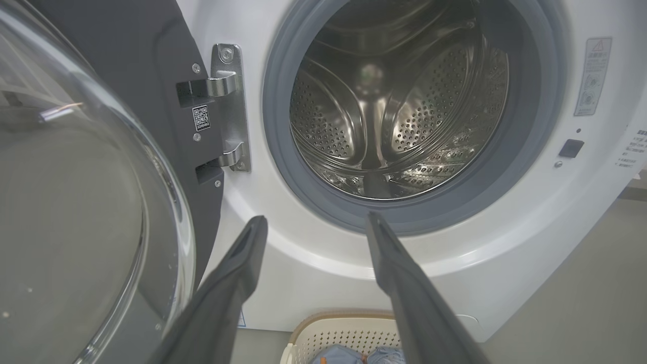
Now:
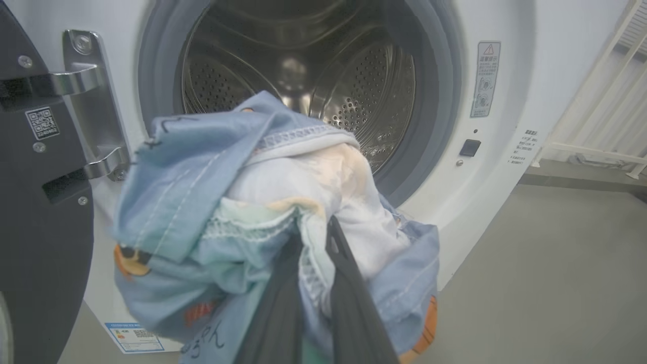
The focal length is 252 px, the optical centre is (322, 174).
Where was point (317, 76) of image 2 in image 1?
[393, 80]
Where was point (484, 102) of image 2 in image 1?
[590, 100]
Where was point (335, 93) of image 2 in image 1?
[410, 96]
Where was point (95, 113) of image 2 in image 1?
[230, 112]
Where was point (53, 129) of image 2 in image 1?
[207, 123]
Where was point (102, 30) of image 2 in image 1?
[242, 43]
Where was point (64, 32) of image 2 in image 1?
[214, 45]
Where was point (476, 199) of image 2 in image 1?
[576, 205]
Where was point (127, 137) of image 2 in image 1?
[249, 134]
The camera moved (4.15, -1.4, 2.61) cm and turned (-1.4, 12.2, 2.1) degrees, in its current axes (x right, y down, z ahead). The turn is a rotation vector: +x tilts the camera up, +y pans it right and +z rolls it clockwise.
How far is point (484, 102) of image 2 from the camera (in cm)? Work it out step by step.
Match in image 1: (590, 100)
Lens distortion: too large to triangulate
Estimated depth ≈ 27.5 cm
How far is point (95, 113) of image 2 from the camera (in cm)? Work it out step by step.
Match in image 1: (230, 112)
Lens distortion: too large to triangulate
Estimated depth ≈ 20.4 cm
